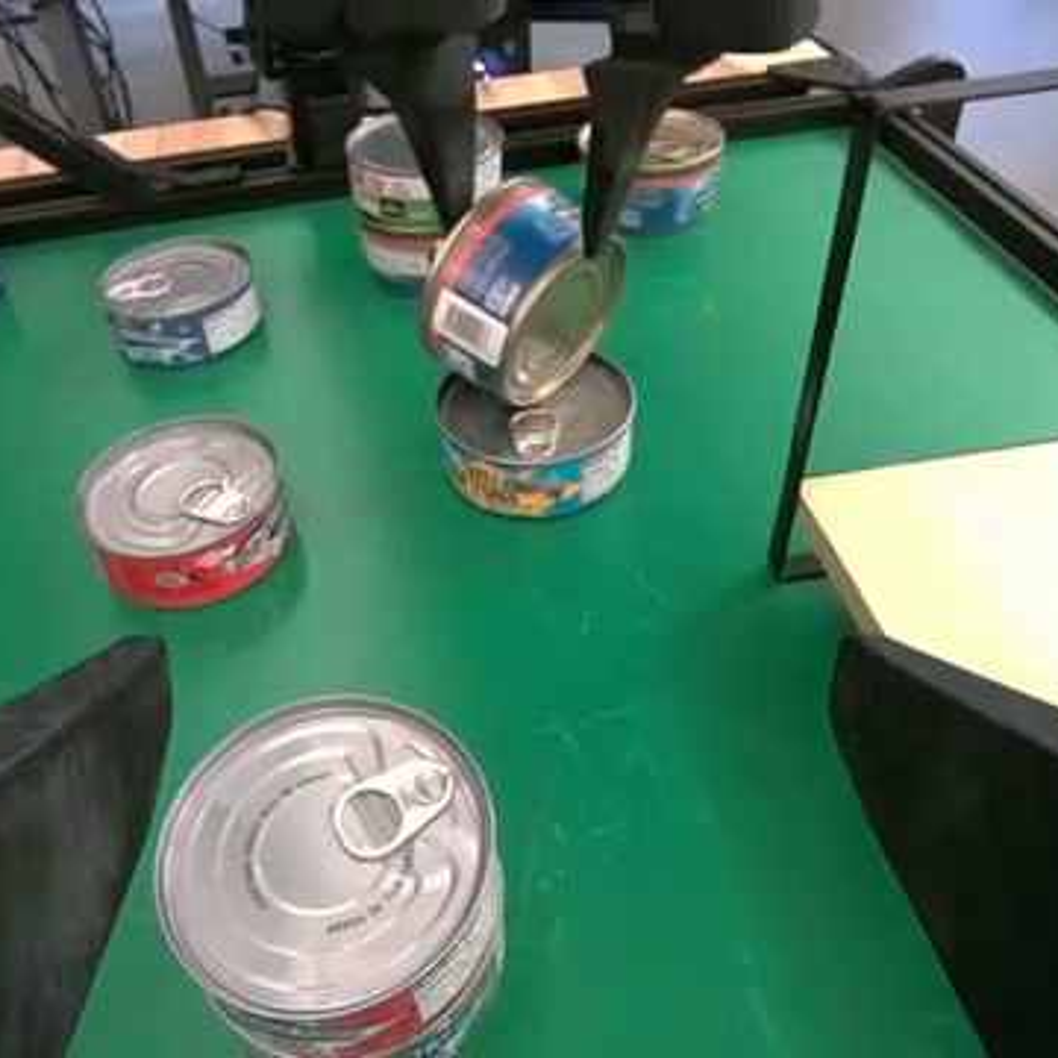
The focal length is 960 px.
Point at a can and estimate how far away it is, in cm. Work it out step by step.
Location: (330, 865)
Endpoints: (157, 877), (504, 877)
Apparent span = 504 - 157 = 347 px
Real span ≈ 8.6 cm
Depth = focal length * real span / apparent span = 960 * 8.6 / 347 = 23.8 cm
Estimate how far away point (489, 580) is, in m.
0.38
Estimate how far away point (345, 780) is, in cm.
25.3
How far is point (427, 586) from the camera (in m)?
0.39
